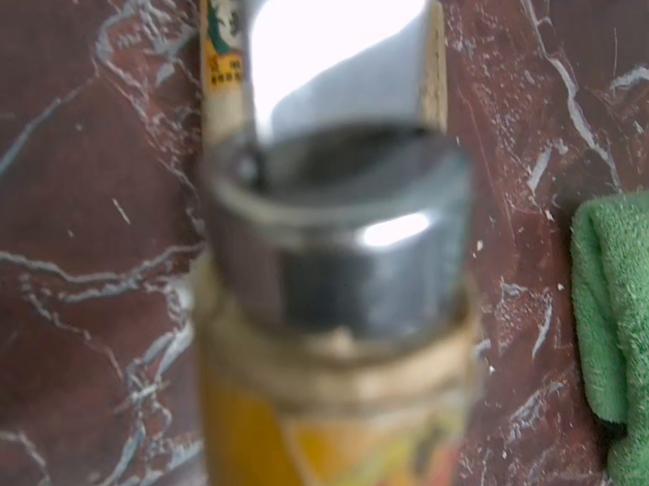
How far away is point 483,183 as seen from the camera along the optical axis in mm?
236

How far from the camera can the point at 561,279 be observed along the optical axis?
0.271m

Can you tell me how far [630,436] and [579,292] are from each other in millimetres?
78

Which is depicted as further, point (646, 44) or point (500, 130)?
point (646, 44)

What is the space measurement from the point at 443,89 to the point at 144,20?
4.71 inches

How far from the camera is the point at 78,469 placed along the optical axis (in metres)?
0.130

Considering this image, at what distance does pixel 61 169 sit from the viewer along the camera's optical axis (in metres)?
0.130

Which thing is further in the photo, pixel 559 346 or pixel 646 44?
pixel 646 44

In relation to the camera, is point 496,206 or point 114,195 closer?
point 114,195

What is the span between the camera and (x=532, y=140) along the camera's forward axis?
0.859 feet

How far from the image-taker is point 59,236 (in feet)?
0.425

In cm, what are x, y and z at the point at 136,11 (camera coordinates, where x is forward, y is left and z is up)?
(14.3, 6.2, 7.1)

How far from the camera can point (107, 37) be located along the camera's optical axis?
0.453ft

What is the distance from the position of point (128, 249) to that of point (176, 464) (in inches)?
2.65

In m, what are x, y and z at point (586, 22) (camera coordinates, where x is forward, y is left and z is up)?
(0.301, -0.176, 0.140)

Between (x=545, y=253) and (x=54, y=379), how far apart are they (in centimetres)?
25.0

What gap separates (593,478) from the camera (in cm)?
28.0
